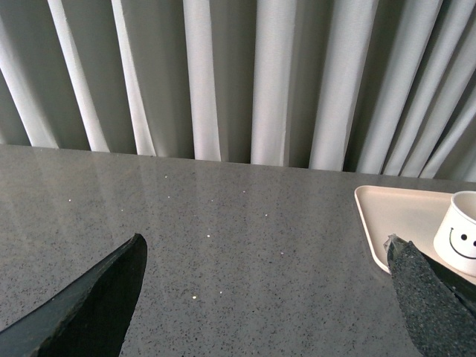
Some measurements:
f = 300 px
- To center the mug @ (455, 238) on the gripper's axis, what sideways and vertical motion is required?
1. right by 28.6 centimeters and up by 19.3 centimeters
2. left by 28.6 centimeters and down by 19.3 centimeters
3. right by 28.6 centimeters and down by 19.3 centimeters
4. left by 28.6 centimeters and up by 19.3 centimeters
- 3. right by 28.6 centimeters and down by 19.3 centimeters
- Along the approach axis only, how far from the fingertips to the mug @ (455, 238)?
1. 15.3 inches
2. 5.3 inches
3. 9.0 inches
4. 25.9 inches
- 3. 9.0 inches
